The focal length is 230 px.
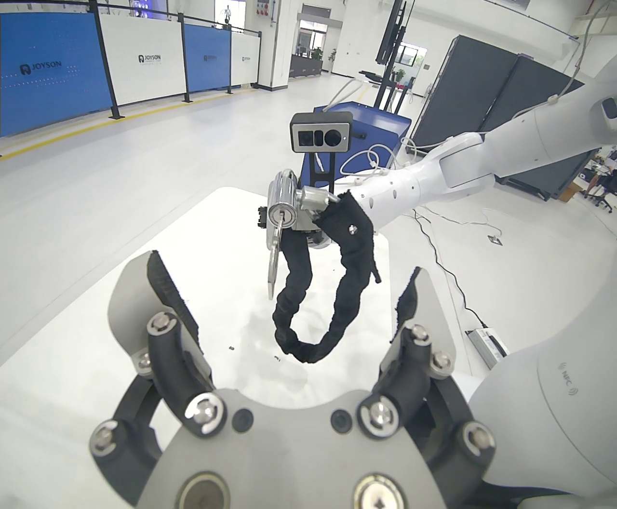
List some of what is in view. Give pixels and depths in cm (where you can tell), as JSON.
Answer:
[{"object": "silver lock", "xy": [282, 211], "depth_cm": 14.9}, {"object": "black fabric-covered cable", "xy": [285, 314]}, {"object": "key", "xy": [274, 261]}]

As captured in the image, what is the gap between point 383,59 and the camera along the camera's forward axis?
6.203 feet

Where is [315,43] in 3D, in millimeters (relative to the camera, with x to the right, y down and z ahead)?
(540, -5543, 5660)

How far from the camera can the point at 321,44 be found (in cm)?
565.3

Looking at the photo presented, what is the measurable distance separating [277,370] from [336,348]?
11.8 cm

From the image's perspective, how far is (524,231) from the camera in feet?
8.127

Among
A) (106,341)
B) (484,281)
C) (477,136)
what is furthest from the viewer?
(484,281)

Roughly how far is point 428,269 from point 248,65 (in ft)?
17.701

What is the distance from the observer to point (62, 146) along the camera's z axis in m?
2.053

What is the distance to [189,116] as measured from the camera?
3236 millimetres

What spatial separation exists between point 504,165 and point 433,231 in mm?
1952

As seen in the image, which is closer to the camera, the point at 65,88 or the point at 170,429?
the point at 170,429

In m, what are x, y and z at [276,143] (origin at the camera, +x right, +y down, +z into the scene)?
(-0.242, -1.497, 2.978)

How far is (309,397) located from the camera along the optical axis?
359 millimetres

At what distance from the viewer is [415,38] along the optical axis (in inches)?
182.42

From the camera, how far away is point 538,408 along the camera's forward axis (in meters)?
0.254

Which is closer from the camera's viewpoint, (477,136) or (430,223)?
(477,136)

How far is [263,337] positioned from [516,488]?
1.423ft
